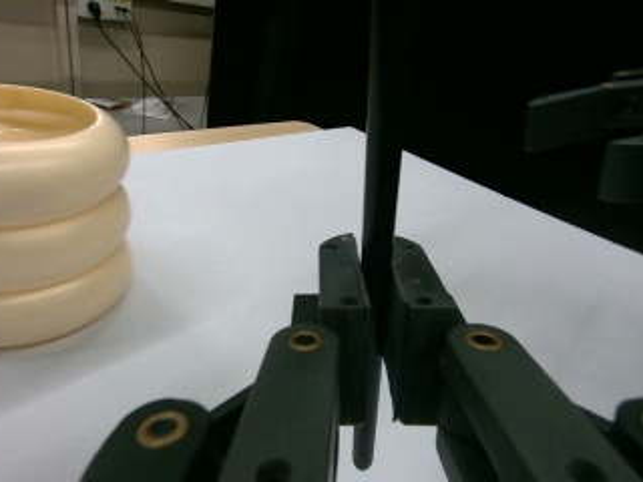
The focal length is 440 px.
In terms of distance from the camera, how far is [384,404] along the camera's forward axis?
8.77 inches

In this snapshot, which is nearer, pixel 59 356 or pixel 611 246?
pixel 59 356

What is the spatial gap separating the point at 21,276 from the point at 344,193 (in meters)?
0.301

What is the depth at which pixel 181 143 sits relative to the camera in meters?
0.527

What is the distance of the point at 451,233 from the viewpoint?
1.324ft

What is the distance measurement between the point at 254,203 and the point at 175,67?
1602 mm

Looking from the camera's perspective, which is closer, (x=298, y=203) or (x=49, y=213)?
(x=49, y=213)

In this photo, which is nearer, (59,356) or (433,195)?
(59,356)

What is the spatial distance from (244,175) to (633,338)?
355 millimetres

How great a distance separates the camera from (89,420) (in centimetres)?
18.4

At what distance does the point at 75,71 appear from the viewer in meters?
1.506

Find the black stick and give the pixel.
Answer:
(382,151)

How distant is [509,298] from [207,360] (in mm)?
228

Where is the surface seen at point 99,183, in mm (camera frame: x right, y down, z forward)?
(-98, -25, 194)

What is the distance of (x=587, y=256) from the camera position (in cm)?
41.6

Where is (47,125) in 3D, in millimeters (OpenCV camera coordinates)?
(-147, -62, 235)

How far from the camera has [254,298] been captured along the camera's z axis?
27.3cm

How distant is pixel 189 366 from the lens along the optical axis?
0.718ft
